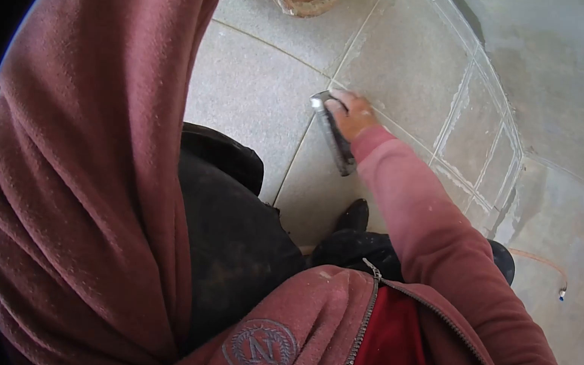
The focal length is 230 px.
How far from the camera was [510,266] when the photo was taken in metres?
0.226

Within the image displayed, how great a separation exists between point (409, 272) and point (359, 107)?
25.6 centimetres

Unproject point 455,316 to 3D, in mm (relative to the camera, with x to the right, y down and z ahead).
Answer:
(116, 98, 116)

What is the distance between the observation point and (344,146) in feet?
1.352

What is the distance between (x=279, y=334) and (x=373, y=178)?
0.268 metres

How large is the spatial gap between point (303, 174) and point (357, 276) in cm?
30.0

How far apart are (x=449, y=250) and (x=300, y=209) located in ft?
1.101

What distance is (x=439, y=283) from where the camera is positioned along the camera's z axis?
0.635 ft

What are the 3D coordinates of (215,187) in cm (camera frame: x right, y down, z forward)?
(-4.5, 0.2, 13.1)

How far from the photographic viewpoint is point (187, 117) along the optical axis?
0.364 meters

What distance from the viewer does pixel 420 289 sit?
164 millimetres

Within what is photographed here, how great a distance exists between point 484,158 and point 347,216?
700mm

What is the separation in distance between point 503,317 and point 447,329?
0.222 ft

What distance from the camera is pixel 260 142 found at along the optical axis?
0.423m

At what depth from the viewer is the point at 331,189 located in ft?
1.671

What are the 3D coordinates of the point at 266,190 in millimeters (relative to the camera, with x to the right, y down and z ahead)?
(-52, 15, 461)

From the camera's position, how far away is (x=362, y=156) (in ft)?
1.138

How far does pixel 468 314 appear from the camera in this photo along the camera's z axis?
136mm
